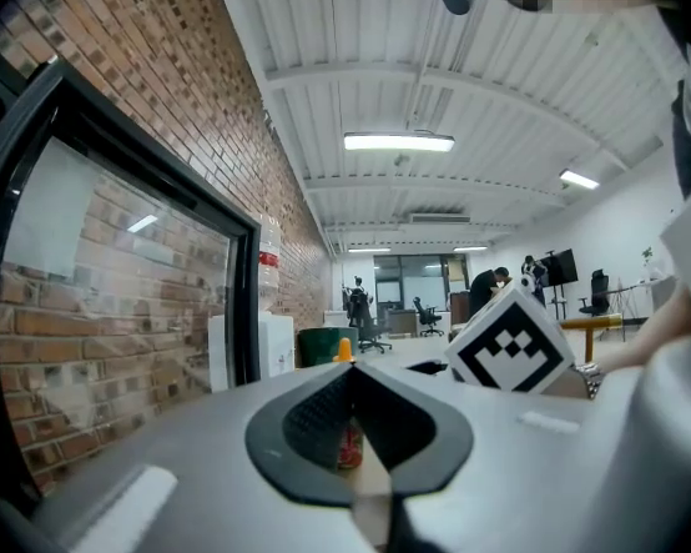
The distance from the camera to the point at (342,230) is 4.148 m.
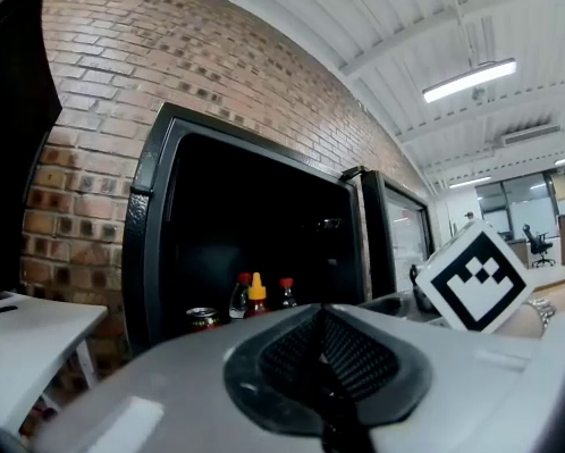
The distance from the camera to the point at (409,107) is 1.760 m.
